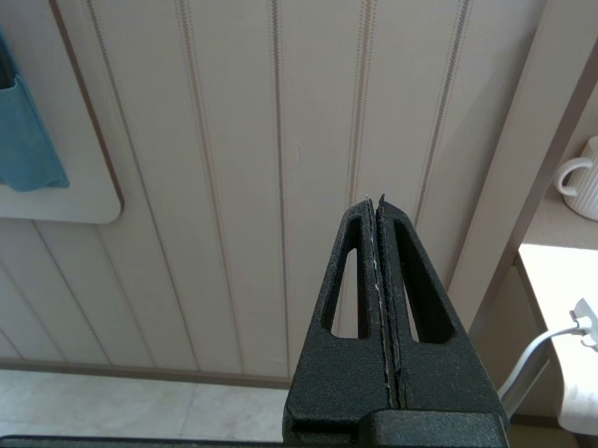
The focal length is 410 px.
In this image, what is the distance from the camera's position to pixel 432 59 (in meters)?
0.51

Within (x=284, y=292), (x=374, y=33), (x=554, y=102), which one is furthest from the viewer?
(x=284, y=292)

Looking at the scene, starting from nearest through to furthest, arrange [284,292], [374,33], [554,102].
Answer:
[554,102], [374,33], [284,292]

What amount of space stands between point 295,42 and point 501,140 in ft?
0.98

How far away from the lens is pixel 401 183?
620 mm

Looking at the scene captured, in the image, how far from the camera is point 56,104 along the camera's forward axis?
1.969 feet

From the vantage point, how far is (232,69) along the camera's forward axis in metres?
0.55

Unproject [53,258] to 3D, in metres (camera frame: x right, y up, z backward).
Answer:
(-0.459, -0.066, -0.807)

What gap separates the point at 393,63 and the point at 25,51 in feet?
1.56

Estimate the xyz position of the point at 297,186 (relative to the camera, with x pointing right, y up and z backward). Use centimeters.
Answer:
(-0.1, 5.9, -64.6)

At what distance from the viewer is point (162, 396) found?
0.97 meters

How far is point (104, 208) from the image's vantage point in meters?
0.70

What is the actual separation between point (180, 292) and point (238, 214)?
245 millimetres

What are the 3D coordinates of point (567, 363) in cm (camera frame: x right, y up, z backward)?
(25.4, -13.3, -35.7)

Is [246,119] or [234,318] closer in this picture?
[246,119]

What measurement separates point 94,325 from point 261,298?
1.286 ft

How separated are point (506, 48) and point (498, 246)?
0.25m

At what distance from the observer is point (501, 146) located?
519 mm

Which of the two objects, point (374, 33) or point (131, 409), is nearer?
point (374, 33)

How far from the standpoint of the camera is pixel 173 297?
842 mm

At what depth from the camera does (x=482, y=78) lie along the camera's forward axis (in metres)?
0.51

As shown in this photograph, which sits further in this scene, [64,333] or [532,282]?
[64,333]

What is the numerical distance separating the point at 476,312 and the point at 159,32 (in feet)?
1.84
